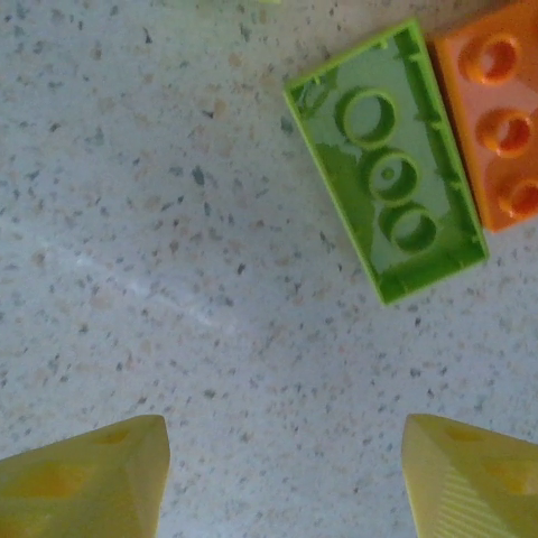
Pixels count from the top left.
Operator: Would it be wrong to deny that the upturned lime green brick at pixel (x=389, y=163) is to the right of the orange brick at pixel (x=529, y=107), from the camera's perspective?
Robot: No
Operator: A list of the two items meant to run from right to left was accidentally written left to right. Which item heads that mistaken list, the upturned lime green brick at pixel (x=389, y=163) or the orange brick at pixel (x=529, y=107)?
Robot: The upturned lime green brick
